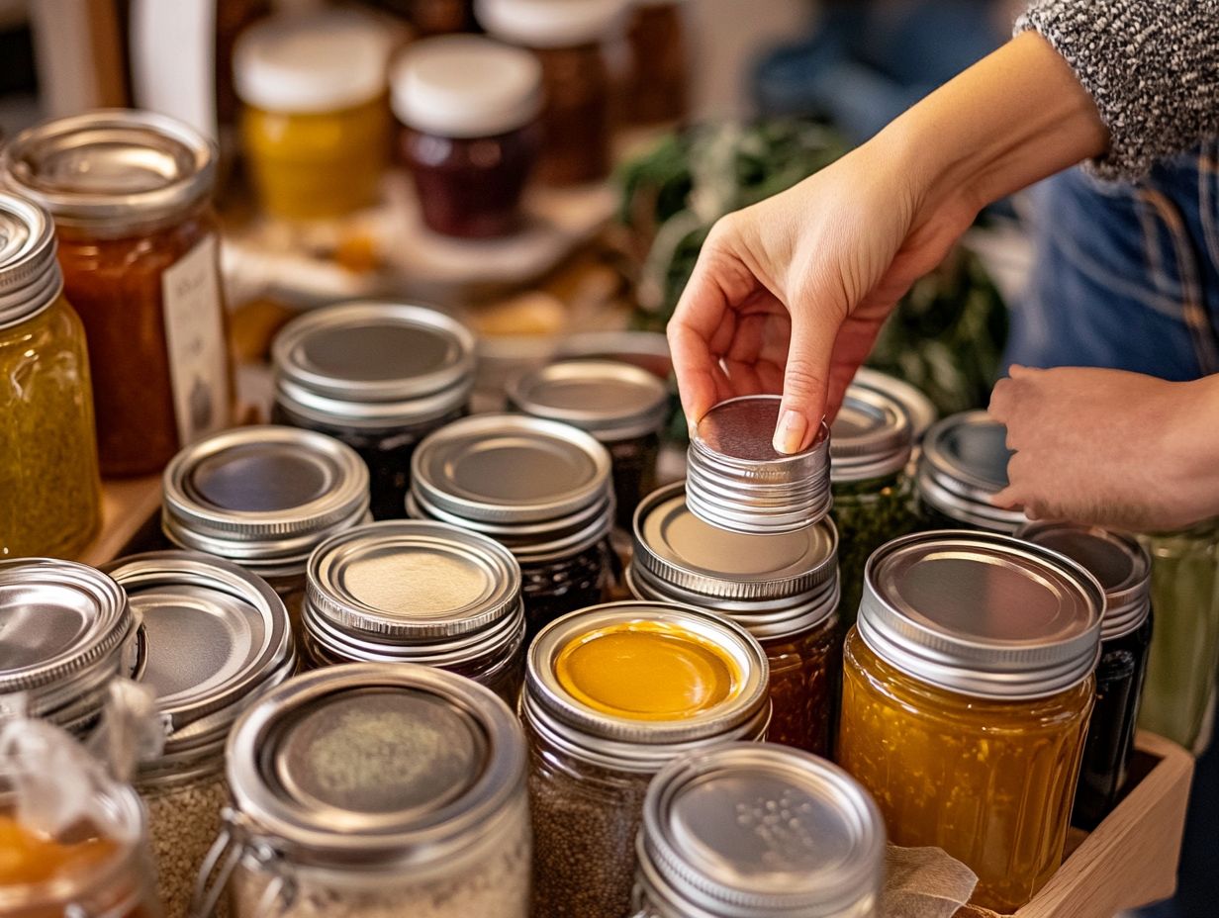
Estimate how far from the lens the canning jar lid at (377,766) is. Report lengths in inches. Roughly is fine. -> 24
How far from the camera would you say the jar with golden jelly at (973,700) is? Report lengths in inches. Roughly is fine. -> 26
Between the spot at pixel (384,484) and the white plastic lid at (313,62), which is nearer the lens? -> spot at pixel (384,484)
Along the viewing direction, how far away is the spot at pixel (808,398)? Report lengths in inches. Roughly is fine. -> 28
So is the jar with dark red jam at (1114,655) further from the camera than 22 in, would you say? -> yep
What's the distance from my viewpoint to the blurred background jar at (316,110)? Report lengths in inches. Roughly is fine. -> 45
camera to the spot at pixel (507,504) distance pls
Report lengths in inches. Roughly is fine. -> 29
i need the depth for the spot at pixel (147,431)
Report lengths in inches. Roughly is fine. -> 32
